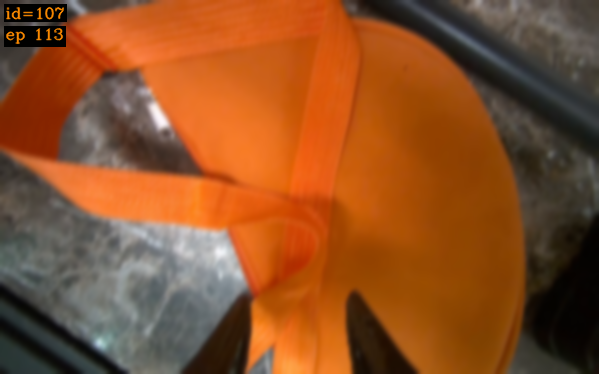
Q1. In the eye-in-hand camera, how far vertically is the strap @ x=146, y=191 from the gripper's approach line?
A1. 0.040 m up

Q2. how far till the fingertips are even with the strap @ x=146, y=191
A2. 0.026 m

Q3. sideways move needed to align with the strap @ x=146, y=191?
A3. 0.075 m left

